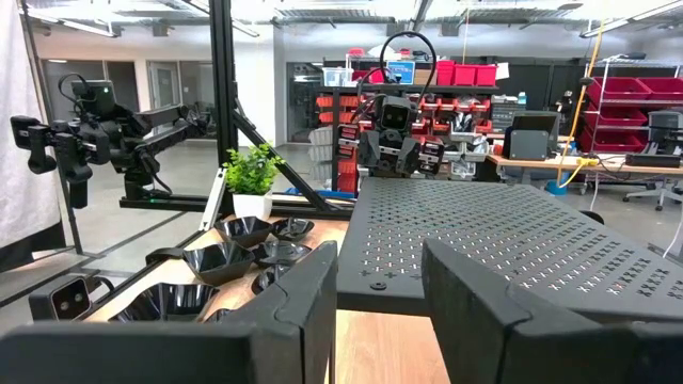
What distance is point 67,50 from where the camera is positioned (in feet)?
15.06

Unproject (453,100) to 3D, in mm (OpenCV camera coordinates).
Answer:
(673, -569, 2112)

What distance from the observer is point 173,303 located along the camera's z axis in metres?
0.42

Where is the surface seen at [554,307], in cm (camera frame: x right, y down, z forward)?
(3.9, 2.1, 6.3)

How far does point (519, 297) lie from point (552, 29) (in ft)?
17.57

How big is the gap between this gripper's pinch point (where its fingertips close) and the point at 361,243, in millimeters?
152

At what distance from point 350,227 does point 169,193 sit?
0.71 m

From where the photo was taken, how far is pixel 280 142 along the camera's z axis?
488.9cm

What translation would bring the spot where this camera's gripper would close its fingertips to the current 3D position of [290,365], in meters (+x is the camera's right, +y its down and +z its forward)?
(-0.019, 0.008, -0.057)

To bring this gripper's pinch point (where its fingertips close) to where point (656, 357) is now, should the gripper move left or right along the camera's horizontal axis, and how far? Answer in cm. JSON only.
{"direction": "right", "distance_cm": 2.1}

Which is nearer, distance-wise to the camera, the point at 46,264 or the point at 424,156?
the point at 424,156

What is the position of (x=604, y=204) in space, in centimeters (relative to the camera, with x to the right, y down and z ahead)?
(270.9, 10.9, 355.2)

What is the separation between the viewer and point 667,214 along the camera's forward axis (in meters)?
3.25

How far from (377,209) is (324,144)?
7.878 ft

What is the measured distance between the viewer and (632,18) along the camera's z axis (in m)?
4.00

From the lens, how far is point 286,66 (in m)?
4.78

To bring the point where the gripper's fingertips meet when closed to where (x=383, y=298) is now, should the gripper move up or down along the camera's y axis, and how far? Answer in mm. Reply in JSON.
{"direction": "down", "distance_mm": 38}

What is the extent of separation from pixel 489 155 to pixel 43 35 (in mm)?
5754

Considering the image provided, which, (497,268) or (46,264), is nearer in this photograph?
(497,268)

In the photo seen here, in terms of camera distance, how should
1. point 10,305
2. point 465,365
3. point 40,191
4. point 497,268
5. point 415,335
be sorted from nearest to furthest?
point 465,365
point 497,268
point 415,335
point 10,305
point 40,191

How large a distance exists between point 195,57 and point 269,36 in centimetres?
102.9

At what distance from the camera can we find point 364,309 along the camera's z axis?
0.19 m

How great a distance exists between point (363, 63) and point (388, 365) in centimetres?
354.9

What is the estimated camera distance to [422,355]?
0.36 metres

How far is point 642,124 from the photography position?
359.0 centimetres

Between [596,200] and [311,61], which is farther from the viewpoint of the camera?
[311,61]

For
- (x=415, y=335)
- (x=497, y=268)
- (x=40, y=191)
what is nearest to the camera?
(x=497, y=268)
